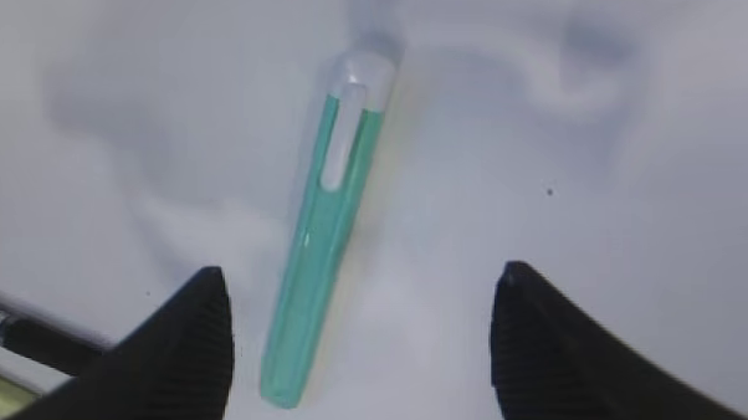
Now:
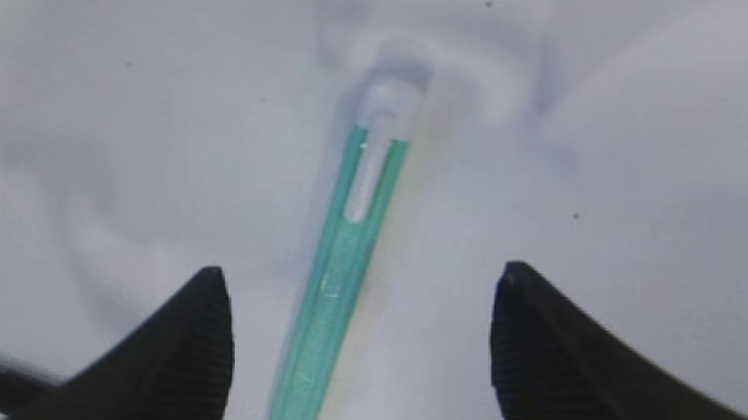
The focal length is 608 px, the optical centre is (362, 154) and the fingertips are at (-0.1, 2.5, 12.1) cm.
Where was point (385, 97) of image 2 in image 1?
[354, 71]
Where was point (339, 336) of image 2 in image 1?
[323, 297]
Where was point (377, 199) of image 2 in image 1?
[353, 167]
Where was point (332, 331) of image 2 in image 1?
[316, 292]
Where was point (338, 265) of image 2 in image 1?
[319, 230]
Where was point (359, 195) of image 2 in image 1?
[335, 164]
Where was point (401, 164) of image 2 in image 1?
[377, 133]
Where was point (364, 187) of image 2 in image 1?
[340, 155]
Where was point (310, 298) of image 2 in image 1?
[294, 262]
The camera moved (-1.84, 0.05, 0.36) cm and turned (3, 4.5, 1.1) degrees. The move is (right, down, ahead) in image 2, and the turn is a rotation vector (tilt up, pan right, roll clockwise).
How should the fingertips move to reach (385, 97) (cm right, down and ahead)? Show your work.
Same point in image 1: (354, 71)
Lens distortion: small
With the camera's turn undone = (354, 71) rotated by (-3, -4.5, -1.1) degrees = (305, 104)
Parallax in x = 305 - 385 = -80 px
Pixels from centre = 305 - 362 = -57 px
Depth = (focal length * move right - pixels from centre * move ahead) / parallax = (608 * (-1.84) - (-57) * 0.36) / (-80) = (-1118.72 - (-20.52)) / (-80) = -1098.2 / (-80) = 13.7 cm
Right of the camera = (x - centre x) * depth / focal length = (385 - 362) * 13.7 / 608 = 0.5 cm
Down from the camera = (y - centre y) * depth / focal length = (97 - 154) * 13.7 / 608 = -1.3 cm
From the fingertips = (right, down, depth) - fingertips = (0.5, -1.3, 13.7) - (-0.1, 2.5, 12.1) = (0.6, -3.8, 1.6) cm
Between the fingers? no
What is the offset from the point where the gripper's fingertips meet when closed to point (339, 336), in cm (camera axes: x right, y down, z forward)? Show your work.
Same point in image 1: (323, 297)
Lens distortion: small
With the camera's turn undone = (323, 297) rotated by (-3, -4.5, -1.1) degrees = (277, 334)
Parallax in x = 277 - 339 = -62 px
Pixels from centre = 277 - 362 = -85 px
Depth = (focal length * move right - pixels from centre * move ahead) / parallax = (608 * (-1.84) - (-85) * 0.36) / (-62) = (-1118.72 - (-30.6)) / (-62) = -1088.12 / (-62) = 17.6 cm
Right of the camera = (x - centre x) * depth / focal length = (339 - 362) * 17.6 / 608 = -0.7 cm
Down from the camera = (y - centre y) * depth / focal length = (336 - 154) * 17.6 / 608 = 5.3 cm
From the fingertips = (right, down, depth) - fingertips = (-0.7, 5.3, 17.6) - (-0.1, 2.5, 12.1) = (-0.6, 2.8, 5.5) cm
Between the fingers? no
